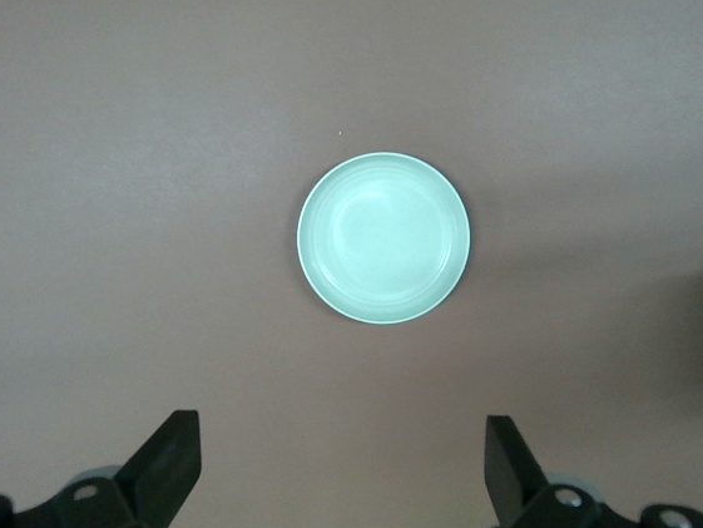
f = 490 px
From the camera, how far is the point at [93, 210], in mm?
about 557 millimeters
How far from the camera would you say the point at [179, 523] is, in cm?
about 63.8 centimeters
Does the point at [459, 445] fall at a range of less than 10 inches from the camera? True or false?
false
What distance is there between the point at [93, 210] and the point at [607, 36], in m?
about 0.587 meters
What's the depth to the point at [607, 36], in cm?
about 49.0 centimeters
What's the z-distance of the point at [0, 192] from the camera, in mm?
about 562 millimeters
